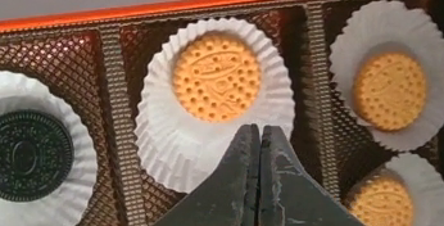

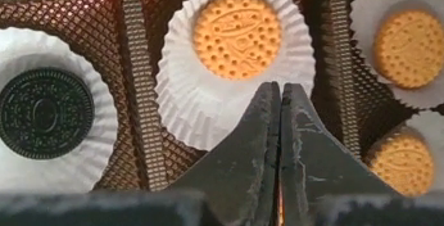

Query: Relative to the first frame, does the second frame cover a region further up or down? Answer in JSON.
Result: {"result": "down"}
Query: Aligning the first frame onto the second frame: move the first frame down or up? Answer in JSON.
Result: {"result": "up"}
